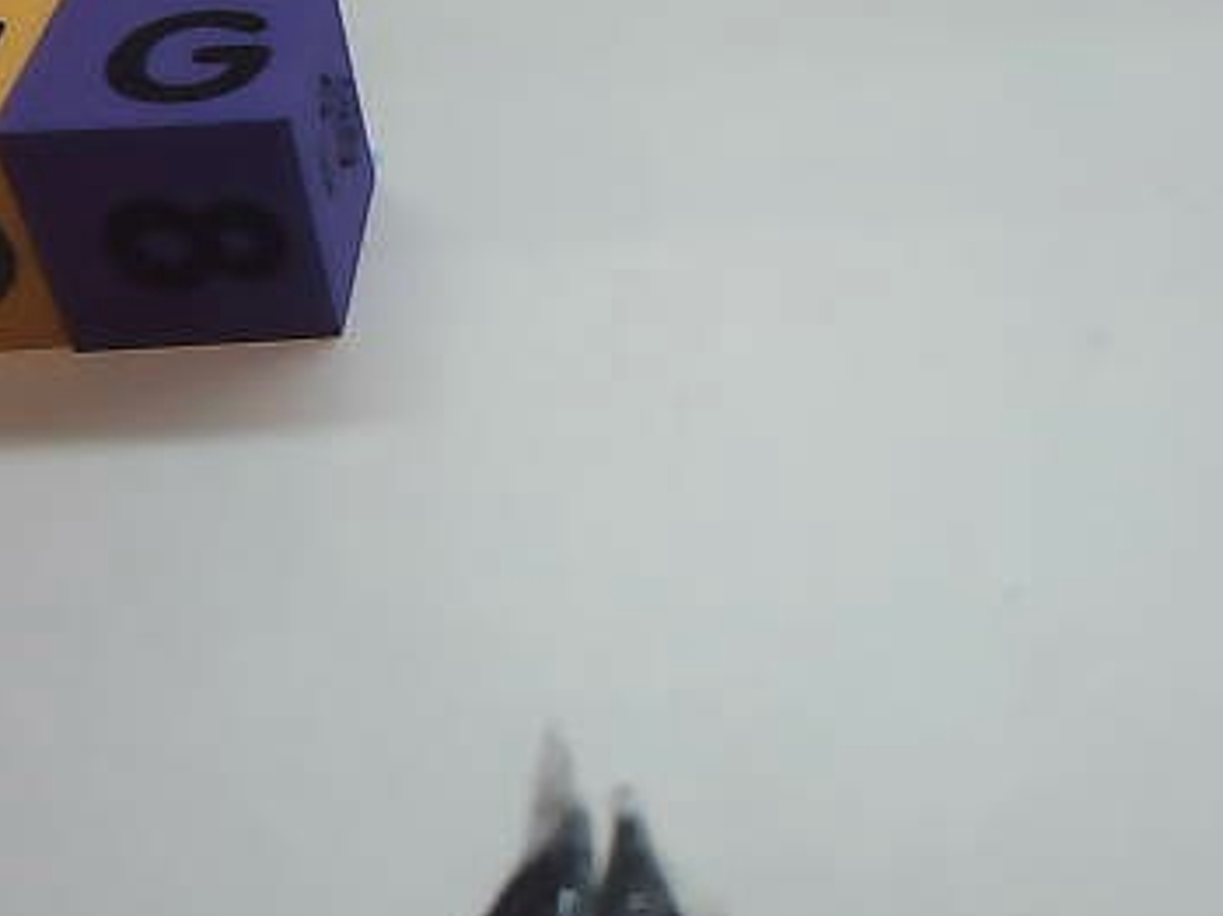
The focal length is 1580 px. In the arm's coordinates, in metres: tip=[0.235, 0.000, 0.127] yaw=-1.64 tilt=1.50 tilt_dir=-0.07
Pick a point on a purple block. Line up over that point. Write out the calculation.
Purple block: pixel (183, 127)
Going straight down, the gripper lands: below the picture
Error right in the picture ≈ -0.092 m
Error up in the picture ≈ 0.173 m
Picture right, in the arm's axes = (cos(yaw), sin(yaw)) = (cos(-1.64), sin(-1.64)) = (-0.069, -0.998)
Picture up, in the arm's axes = (-sin(yaw), cos(yaw)) = (0.998, -0.069)
Move = error right × picture right + error up × picture up = -0.092 × (-0.069, -0.998) + 0.173 × (0.998, -0.069) = (0.179, 0.080) m
New position = tip + move = (0.235, 0.000) + (0.179, 0.080) = (0.414, 0.080) m
Length of the move = √(0.179² + 0.080²) = 0.196 m
Already lined up (within 0.02 m)? 0.196 ≥ 0.02, so no
